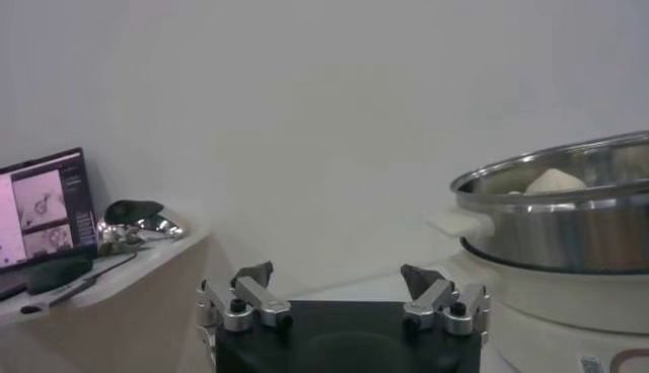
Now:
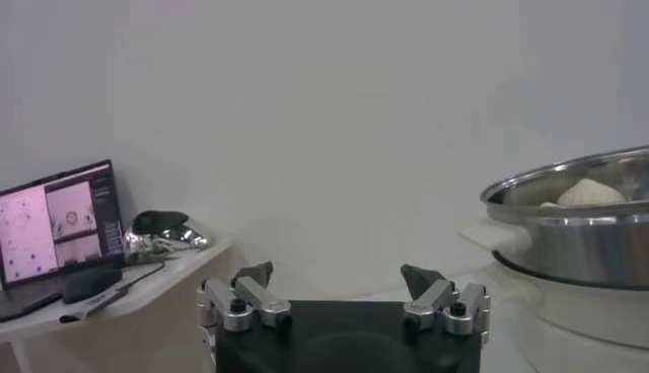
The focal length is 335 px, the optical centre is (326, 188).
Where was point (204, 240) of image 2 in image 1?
[179, 230]
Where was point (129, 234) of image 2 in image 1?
[101, 224]
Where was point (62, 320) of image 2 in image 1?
[23, 311]
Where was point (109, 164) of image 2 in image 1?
[79, 152]
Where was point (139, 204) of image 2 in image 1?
[112, 193]
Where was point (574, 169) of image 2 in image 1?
[542, 160]
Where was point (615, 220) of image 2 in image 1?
[573, 206]
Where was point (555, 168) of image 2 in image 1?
[523, 159]
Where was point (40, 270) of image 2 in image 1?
[7, 261]
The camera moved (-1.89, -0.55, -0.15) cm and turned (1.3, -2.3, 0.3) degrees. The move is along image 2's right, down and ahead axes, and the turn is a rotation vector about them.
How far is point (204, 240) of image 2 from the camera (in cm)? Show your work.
In image 1: (179, 230)
Lens distortion: small
With the camera's turn undone = (179, 230) rotated by (-1.3, 2.3, -0.3) degrees = (195, 238)
Shift in x = 195 − 204 = -9 px, too small to triangulate
Estimated depth ≈ 71.7 cm
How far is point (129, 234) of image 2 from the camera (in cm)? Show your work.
In image 1: (101, 224)
Lens distortion: small
With the camera's turn undone = (101, 224) rotated by (-1.3, 2.3, -0.3) degrees = (120, 232)
Shift in x = 120 − 129 = -9 px, too small to triangulate
Estimated depth ≈ 71.4 cm
